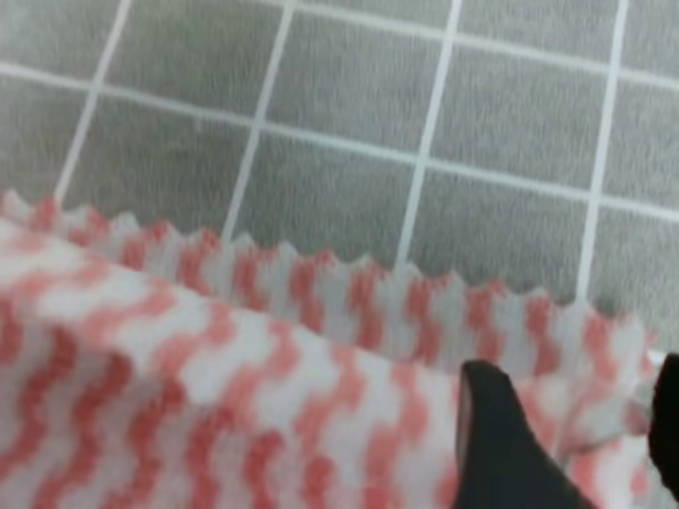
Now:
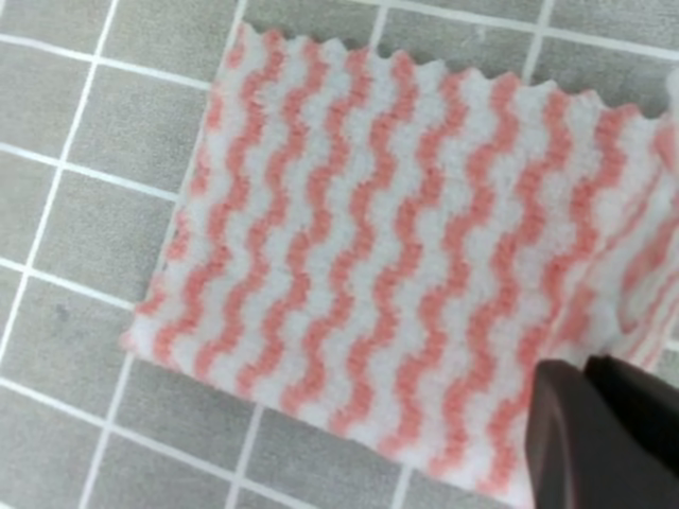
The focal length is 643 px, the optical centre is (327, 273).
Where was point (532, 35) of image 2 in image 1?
[249, 129]
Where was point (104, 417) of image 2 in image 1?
out of view
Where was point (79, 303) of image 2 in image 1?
out of view
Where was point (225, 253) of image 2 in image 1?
out of view
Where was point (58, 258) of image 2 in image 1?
out of view
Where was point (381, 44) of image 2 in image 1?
[90, 130]
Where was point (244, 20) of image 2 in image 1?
out of view
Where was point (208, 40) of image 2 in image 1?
out of view
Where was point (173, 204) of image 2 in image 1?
out of view
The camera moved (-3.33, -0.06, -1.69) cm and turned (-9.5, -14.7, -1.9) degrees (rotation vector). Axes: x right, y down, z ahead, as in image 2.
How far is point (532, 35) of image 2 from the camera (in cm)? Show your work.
Same point in image 1: (249, 129)
Lens distortion: small
Corrected for the turn = (249, 129) rotated by (9.5, 14.7, 1.9) degrees = (422, 11)
Parallax in x = 422 − 532 = -110 px
Pixels from centre = 422 − 327 = 95 px
Depth = (focal length × move right − pixels from centre × move ahead) / parallax = (643 × (-3.33) − 95 × (-1.69)) / (-110) = (-2141.19 − (-160.55)) / (-110) = -1980.64 / (-110) = 18.0 cm
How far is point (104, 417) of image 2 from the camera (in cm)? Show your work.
Same point in image 1: out of view, so can't triangulate
Depth ≈ 20.3 cm
